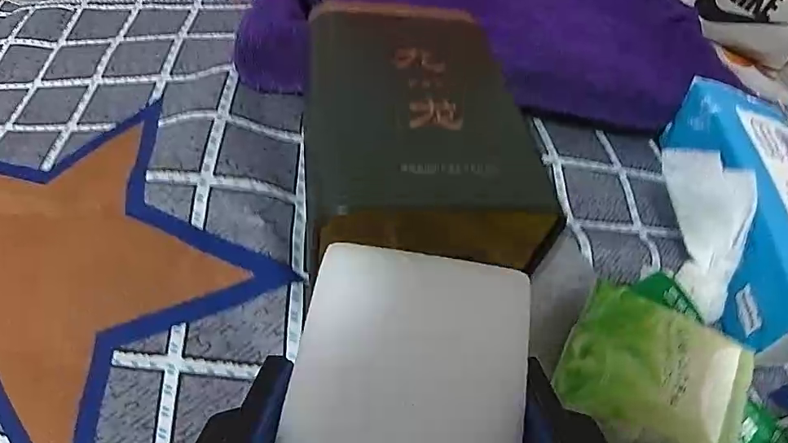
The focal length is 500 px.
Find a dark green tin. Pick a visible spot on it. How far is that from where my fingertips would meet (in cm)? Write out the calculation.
Where the fingertips would meet: pixel (400, 371), depth ≈ 13.1 cm
Dark green tin: pixel (422, 145), depth ≈ 15.4 cm
Ahead = object depth − fingertip depth = 15.4 − 13.1 = 2.3 cm
Right of the fingertips ≈ 0.7 cm
Down from the fingertips ≈ -6.4 cm
Straight-line distance = √(ahead² + right² + down²) = √(2.3² + 0.7² + (-6.4)²) = 6.8 cm
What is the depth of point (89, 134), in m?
0.208
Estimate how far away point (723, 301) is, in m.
0.203
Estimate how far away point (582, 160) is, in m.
0.260
